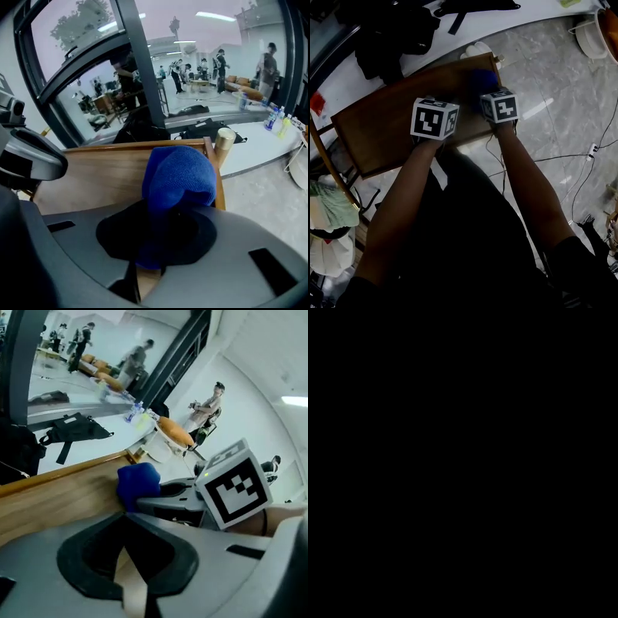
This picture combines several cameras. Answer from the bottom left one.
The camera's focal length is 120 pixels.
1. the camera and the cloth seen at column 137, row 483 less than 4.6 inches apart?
No.
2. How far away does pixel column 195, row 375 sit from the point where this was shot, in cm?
207.9 centimetres.
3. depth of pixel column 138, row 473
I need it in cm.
20.2 centimetres.
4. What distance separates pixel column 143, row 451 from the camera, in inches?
11.1 inches.
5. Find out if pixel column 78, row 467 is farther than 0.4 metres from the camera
No.
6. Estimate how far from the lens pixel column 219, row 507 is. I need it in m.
0.118 metres.
